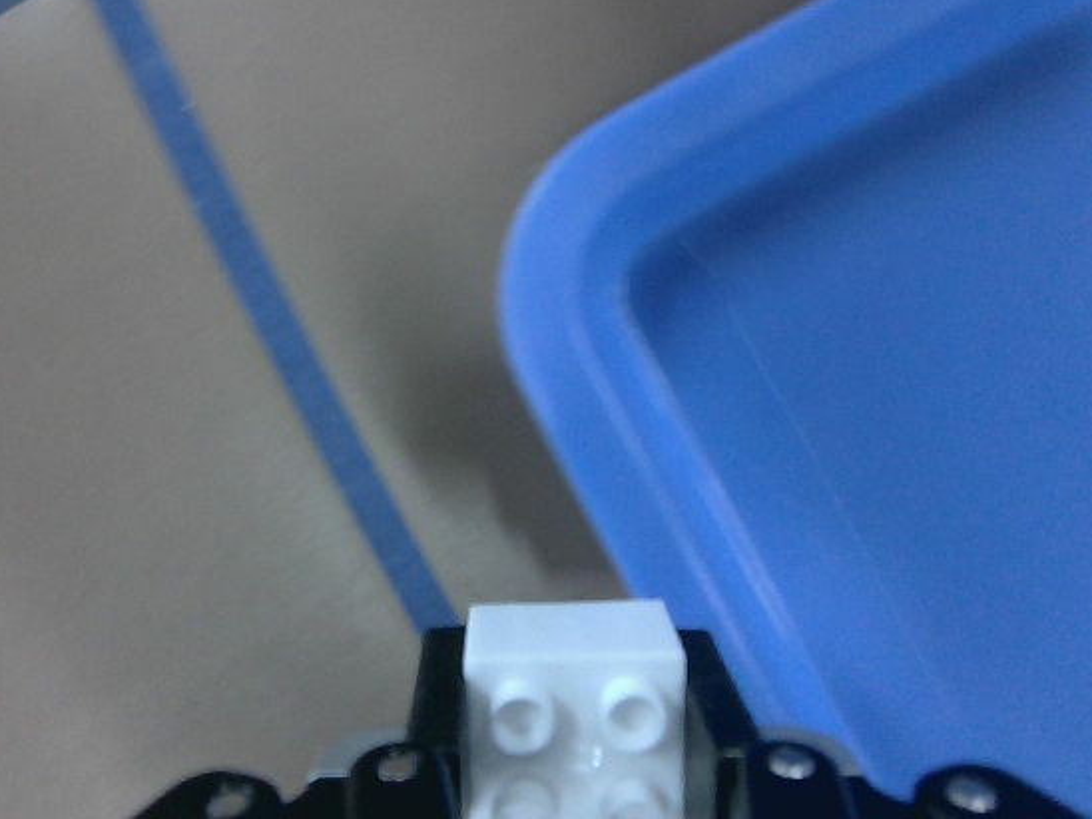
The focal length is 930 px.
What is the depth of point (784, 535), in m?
0.202
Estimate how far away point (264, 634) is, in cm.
21.3
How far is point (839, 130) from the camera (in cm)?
19.0
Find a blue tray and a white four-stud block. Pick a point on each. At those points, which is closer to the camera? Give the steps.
Blue tray: pixel (821, 291), depth ≈ 19.4 cm
White four-stud block: pixel (572, 684), depth ≈ 13.2 cm
Compare the depths: 13.2 < 19.4
Answer: white four-stud block
